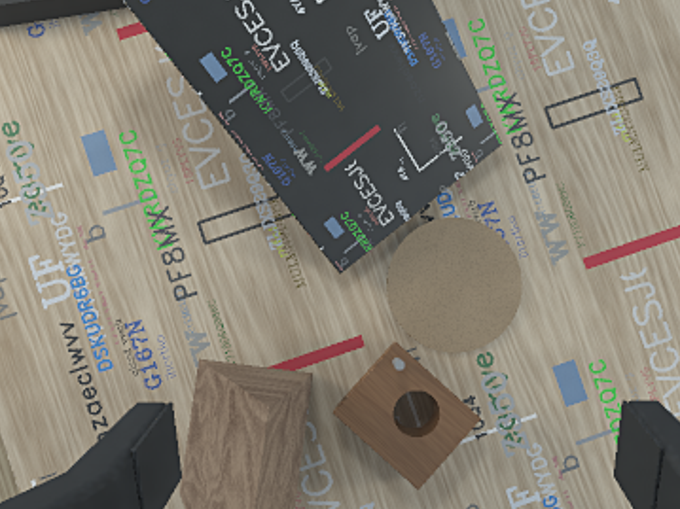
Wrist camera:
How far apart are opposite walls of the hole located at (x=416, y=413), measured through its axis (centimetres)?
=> 3.1
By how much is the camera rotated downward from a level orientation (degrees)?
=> 82
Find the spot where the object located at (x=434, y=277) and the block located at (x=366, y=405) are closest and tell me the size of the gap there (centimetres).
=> 1.1
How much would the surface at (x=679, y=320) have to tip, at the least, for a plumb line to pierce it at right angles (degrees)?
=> 0
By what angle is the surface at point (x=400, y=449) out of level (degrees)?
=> 0
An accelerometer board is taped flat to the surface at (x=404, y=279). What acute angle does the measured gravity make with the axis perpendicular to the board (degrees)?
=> 0
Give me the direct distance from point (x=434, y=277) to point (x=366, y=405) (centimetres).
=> 10.8
